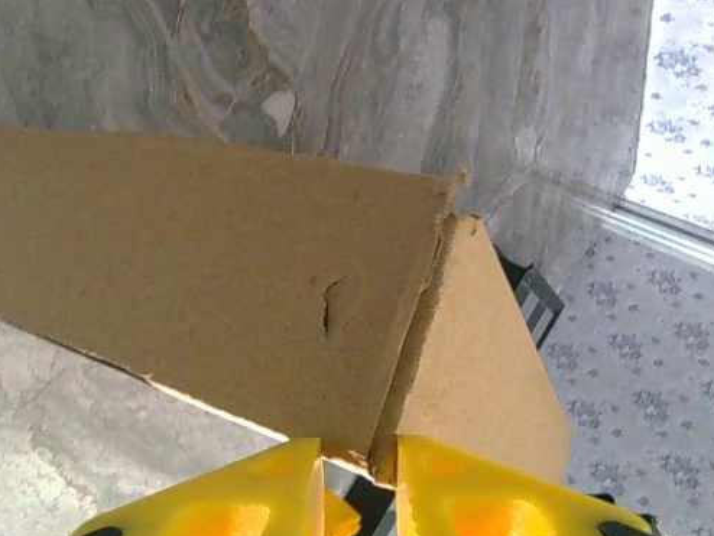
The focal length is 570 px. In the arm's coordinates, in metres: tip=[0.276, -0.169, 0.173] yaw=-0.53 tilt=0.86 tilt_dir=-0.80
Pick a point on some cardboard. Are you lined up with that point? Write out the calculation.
Cardboard: at (302, 295)
Going straight down, the gripper lands at: (354, 467)
Offset right in the picture ≈ 0.011 m (measured in the arm's xy plane; from this camera angle, the point appears left of the landing spot)
Offset up in the picture ≈ 0.017 m
Picture right, in the arm's axes = (cos(yaw), sin(yaw)) = (cos(-0.53), sin(-0.53)) = (0.863, -0.506)
Picture up, in the arm's axes = (-sin(yaw), cos(yaw)) = (0.506, 0.863)
Move = offset right · picture right + offset up · picture up = 0.011 · (0.863, -0.506) + 0.017 · (0.506, 0.863) = (0.018, 0.009) m
New position = tip + move = (0.276, -0.169) + (0.018, 0.009) = (0.294, -0.160) m
Distance to move = √(0.018² + 0.009²) = 0.02012 m
Lined up (within 0.02 m)? 0.02012 ≥ 0.02, so no
